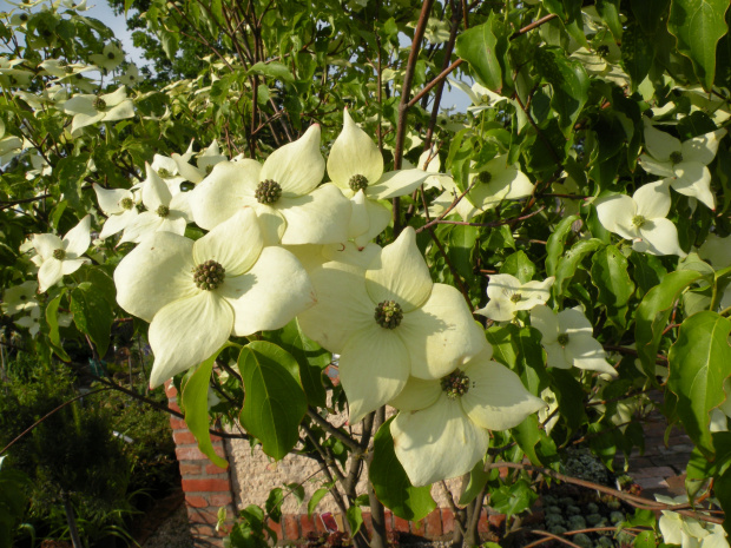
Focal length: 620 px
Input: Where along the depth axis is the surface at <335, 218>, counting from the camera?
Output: Depth: 0.373 metres.
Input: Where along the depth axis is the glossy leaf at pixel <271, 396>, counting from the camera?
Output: Depth: 0.369 metres.
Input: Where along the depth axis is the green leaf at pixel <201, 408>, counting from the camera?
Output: Depth: 0.350 metres.
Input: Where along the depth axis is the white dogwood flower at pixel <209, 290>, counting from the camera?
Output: Depth: 0.353 metres.
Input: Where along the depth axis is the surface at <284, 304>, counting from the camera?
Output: Depth: 0.327 metres.
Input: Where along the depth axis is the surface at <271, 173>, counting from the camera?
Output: Depth: 0.425 metres.
